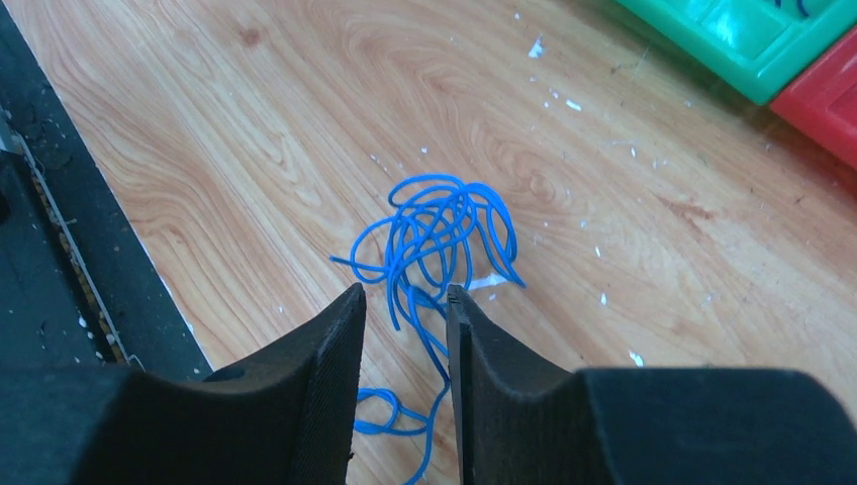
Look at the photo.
### Distance of the red plastic bin at [817, 103] from the lens?
0.163 metres.

### Could you tell me how far to the left or right the red plastic bin at [817, 103] is from the fingers?
Right: 0.155 metres.

